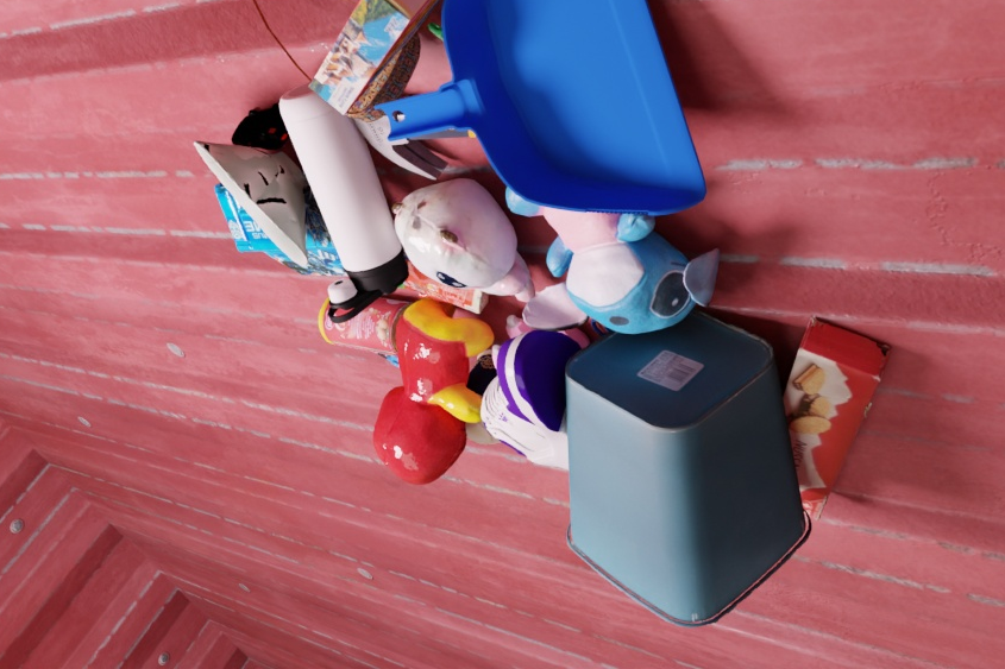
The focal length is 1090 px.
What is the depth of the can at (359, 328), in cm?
132.8
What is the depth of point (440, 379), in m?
1.182
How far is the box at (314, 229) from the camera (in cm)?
126.0
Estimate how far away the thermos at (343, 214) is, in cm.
108.8
